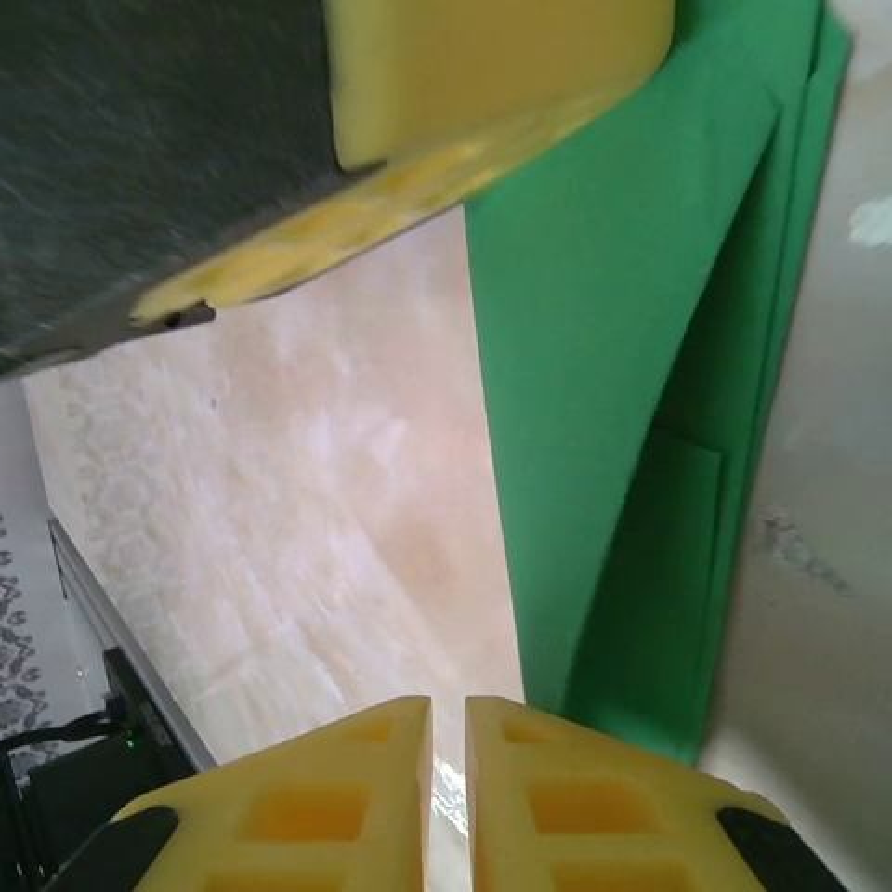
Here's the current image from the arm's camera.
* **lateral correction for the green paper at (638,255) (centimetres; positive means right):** 2.2
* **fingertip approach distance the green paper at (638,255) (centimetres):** 1.8
